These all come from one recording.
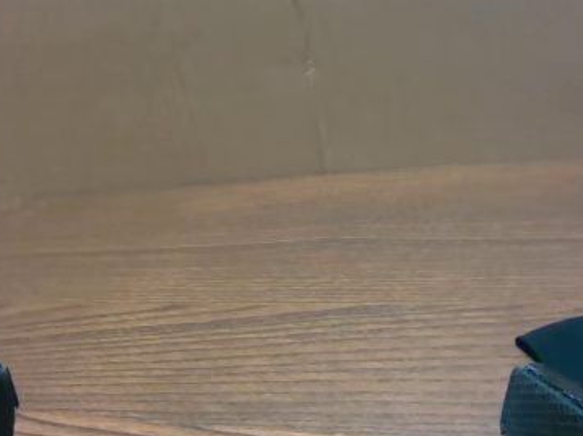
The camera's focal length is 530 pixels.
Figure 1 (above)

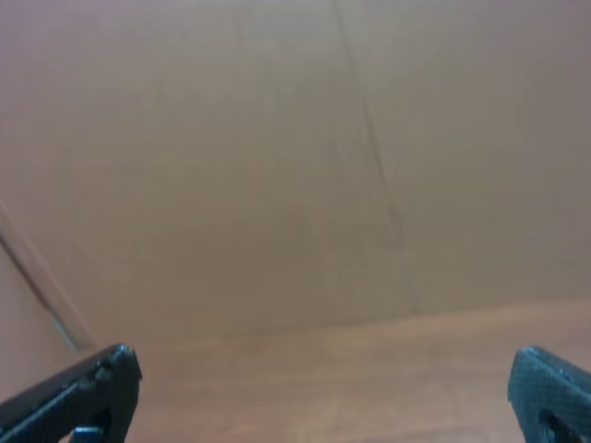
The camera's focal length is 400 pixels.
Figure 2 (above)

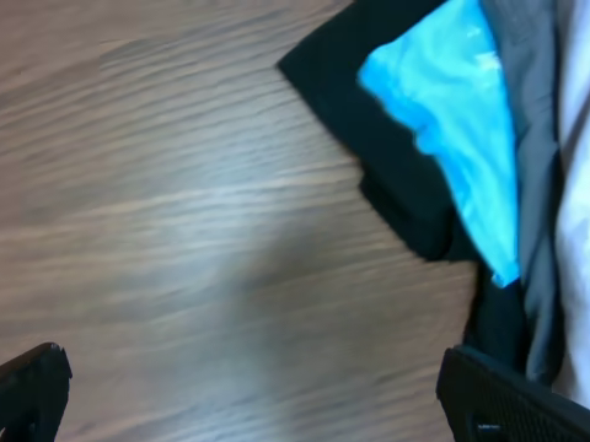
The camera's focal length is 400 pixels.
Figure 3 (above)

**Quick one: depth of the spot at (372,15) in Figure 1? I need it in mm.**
Roughly 540 millimeters

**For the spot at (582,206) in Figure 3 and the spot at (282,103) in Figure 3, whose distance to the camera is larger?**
The spot at (282,103) in Figure 3

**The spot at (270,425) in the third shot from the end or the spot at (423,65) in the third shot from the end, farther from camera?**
The spot at (423,65) in the third shot from the end

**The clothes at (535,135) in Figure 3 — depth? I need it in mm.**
Roughly 274 millimeters

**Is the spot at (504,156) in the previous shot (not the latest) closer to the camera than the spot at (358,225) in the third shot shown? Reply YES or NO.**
NO

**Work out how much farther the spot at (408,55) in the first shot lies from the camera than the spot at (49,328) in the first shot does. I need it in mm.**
Roughly 109 millimeters

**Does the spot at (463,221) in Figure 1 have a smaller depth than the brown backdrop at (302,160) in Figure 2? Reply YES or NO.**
YES

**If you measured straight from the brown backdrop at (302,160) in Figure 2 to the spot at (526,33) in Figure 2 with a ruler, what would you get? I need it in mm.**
Roughly 368 millimeters

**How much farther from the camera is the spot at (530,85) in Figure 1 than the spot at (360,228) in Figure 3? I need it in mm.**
251 millimeters

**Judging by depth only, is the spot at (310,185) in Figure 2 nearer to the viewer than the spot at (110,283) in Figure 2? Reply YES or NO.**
YES

